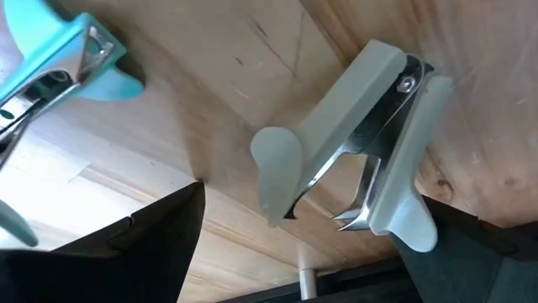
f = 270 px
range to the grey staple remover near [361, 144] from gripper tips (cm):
4.5
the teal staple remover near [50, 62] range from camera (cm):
6.4
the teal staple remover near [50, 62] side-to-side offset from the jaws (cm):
6.2 left
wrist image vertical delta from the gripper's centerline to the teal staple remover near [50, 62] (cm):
5.4 up
